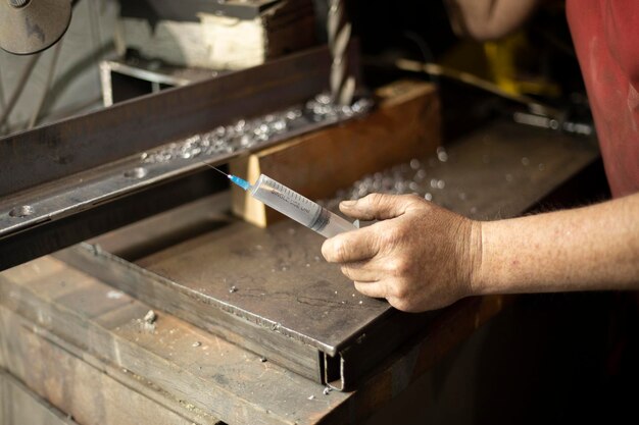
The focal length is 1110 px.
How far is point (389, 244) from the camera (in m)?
0.968
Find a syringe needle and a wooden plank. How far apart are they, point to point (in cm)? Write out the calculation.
Syringe needle: at (232, 177), depth: about 99.6 cm
Wooden plank: at (344, 150), depth: about 121.9 cm
Difference across the image: about 11.2 cm
Depth difference = 121.9 - 99.6 = 22.3 cm
Distance = sqrt(difference across the image^2 + depth difference^2) = sqrt(11.2^2 + 22.3^2) = 25.0 cm
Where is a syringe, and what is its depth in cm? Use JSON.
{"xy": [293, 205], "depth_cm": 99.4}
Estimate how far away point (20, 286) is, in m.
1.133
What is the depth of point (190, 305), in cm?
104.9
